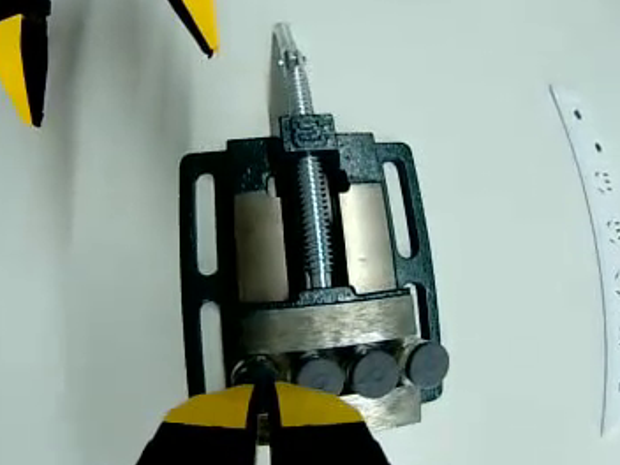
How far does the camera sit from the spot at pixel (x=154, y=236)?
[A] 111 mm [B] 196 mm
[B]
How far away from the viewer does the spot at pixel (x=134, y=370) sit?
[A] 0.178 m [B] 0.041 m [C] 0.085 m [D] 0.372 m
[A]
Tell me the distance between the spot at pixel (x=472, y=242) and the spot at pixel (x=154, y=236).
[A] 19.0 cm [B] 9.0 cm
[A]
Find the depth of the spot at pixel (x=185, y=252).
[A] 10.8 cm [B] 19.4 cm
[B]
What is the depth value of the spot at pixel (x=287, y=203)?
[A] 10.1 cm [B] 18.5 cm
[B]
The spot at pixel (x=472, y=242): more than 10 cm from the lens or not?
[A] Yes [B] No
[A]
